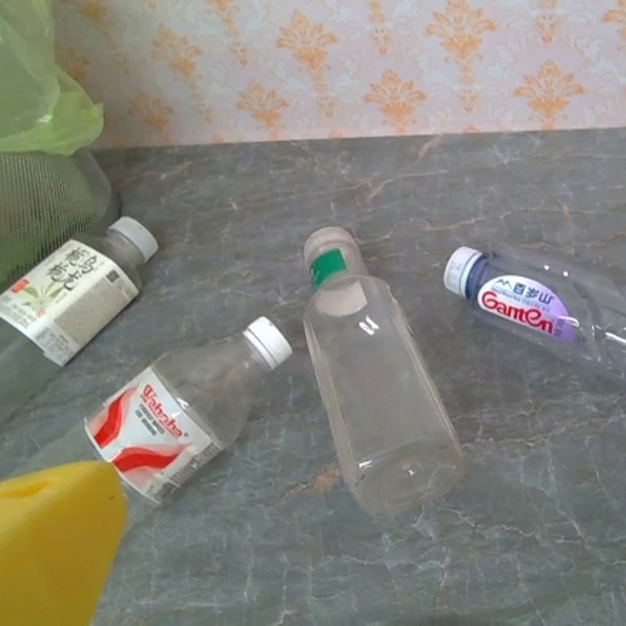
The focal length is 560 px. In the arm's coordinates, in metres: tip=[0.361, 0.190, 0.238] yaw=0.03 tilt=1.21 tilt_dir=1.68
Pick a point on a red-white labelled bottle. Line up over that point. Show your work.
Red-white labelled bottle: pixel (170, 419)
Going straight down, the gripper lands: below the image
Gap right in the image ≈ -0.166 m
Gap up in the image ≈ 0.117 m
Image right, in the arm's axes = (cos(yaw), sin(yaw)) = (cos(0.03), sin(0.03)) = (1.000, 0.030)
Image up, in the arm's axes = (-sin(yaw), cos(yaw)) = (-0.030, 1.000)
Move = gap right × image right + gap up × image up = -0.166 × (1.000, 0.030) + 0.117 × (-0.030, 1.000) = (-0.170, 0.112) m
Target = tip + move = (0.361, 0.190) + (-0.170, 0.112) = (0.191, 0.302) m
Length of the move = √((-0.170)² + 0.112²) = 0.204 m
Lined up to begin with (within 0.02 m)? 0.204 ≥ 0.02, so no
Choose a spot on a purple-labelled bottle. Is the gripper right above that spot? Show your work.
Purple-labelled bottle: pixel (591, 320)
Going straight down, the gripper lands: below the image
Gap right in the image ≈ 0.073 m
Gap up in the image ≈ 0.157 m
Image right, in the arm's axes = (cos(yaw), sin(yaw)) = (cos(0.03), sin(0.03)) = (1.000, 0.030)
Image up, in the arm's axes = (-sin(yaw), cos(yaw)) = (-0.030, 1.000)
Move = gap right × image right + gap up × image up = 0.073 × (1.000, 0.030) + 0.157 × (-0.030, 1.000) = (0.068, 0.159) m
Target = tip + move = (0.361, 0.190) + (0.068, 0.159) = (0.429, 0.349) m
Length of the move = √(0.068² + 0.159²) = 0.173 m
Lined up (within 0.02 m)? 0.173 ≥ 0.02, so no
